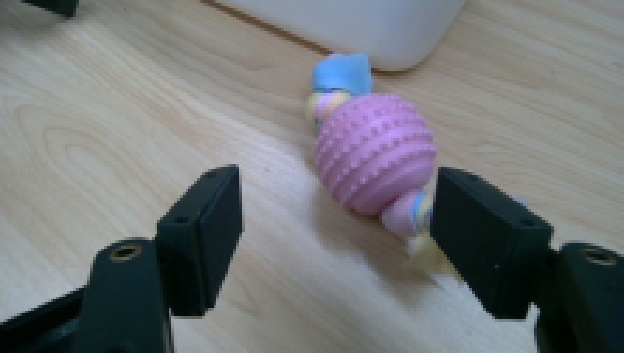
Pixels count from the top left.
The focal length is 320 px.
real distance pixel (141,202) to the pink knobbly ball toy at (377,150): 12.9cm.
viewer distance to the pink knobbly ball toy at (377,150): 12.9cm.
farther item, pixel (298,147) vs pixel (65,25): Pixel (65,25).
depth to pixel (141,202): 17.3cm.
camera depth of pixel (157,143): 19.2cm.
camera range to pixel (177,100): 21.0cm.
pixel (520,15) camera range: 26.9cm.
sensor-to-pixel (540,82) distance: 22.7cm.
